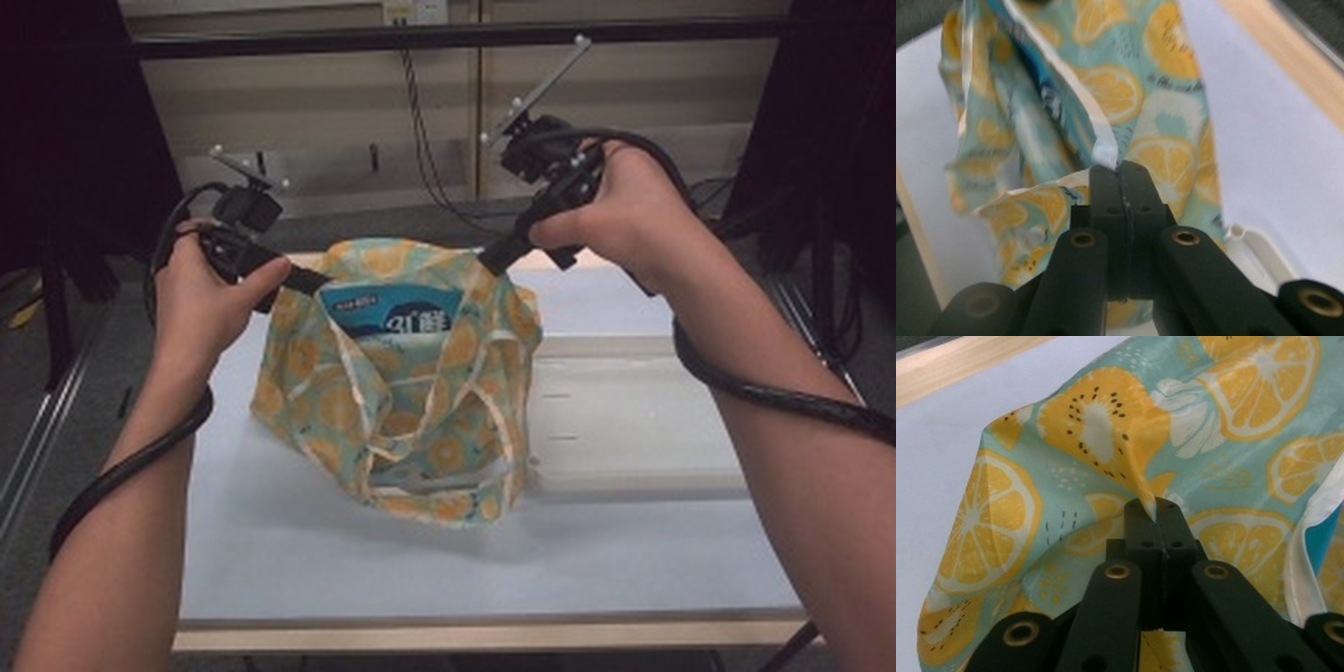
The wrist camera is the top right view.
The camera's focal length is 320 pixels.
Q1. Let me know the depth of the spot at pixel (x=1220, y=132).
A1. approx. 41.4 cm

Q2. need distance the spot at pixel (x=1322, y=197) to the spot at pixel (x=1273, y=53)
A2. approx. 19.9 cm

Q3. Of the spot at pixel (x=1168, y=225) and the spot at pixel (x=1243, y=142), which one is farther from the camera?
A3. the spot at pixel (x=1243, y=142)

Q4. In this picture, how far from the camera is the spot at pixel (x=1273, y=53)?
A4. approx. 45.0 cm

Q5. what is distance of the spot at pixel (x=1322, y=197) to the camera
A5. approx. 39.0 cm

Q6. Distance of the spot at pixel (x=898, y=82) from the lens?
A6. approx. 43.5 cm

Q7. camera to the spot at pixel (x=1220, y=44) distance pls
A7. approx. 45.2 cm

